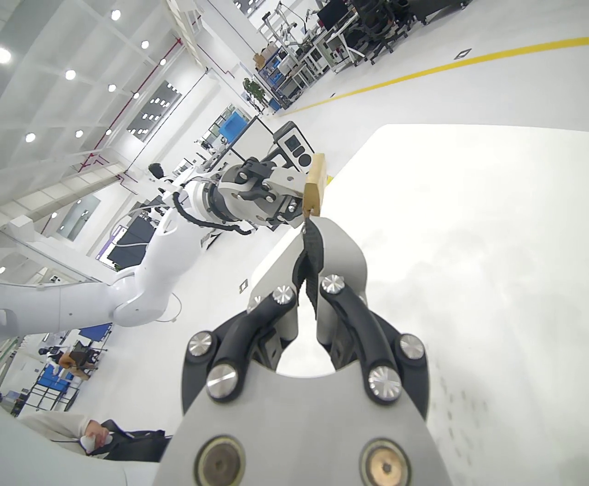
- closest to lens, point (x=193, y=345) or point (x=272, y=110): point (x=193, y=345)
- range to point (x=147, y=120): 18.8 ft
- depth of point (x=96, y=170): 17.5 ft
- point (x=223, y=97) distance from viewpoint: 19.8 ft
